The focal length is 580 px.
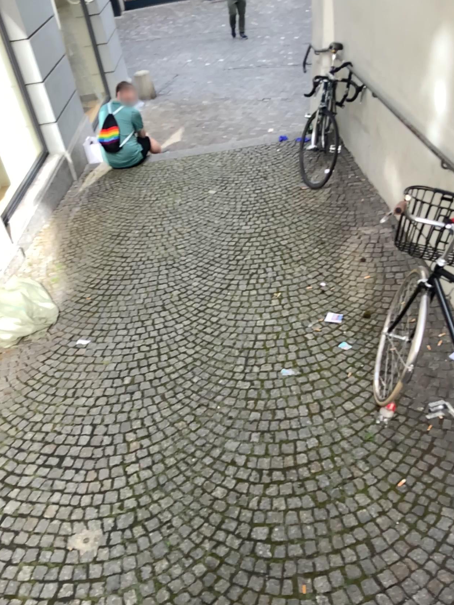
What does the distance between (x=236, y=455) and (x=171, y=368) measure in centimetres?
79

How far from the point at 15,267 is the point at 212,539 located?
2.94 meters

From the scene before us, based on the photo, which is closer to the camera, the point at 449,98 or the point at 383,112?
the point at 449,98

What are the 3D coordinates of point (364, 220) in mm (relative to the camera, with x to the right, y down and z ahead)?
(1076, -638, 4491)

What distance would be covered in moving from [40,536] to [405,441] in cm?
165

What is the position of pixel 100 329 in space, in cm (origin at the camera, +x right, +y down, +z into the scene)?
(-83, 18, 377)

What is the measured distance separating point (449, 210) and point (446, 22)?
36.3 inches

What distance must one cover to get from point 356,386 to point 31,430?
1.71m

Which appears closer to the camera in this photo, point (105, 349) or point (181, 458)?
point (181, 458)

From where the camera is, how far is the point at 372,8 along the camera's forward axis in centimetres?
412

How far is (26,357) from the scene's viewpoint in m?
3.60

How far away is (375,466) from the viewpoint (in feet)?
8.29

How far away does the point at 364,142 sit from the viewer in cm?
484

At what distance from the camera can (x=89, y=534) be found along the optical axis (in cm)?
247

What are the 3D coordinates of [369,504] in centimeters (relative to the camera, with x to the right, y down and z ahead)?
(59, 83, 238)

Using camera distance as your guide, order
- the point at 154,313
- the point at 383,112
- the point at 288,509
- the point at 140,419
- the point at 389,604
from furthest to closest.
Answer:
the point at 383,112, the point at 154,313, the point at 140,419, the point at 288,509, the point at 389,604

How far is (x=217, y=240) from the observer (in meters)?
4.64

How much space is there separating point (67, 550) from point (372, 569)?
1239mm

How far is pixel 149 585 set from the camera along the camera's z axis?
2.25 m

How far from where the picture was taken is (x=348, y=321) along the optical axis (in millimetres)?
3465

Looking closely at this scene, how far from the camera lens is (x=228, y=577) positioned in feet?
7.31

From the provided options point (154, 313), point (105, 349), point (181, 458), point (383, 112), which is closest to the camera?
point (181, 458)
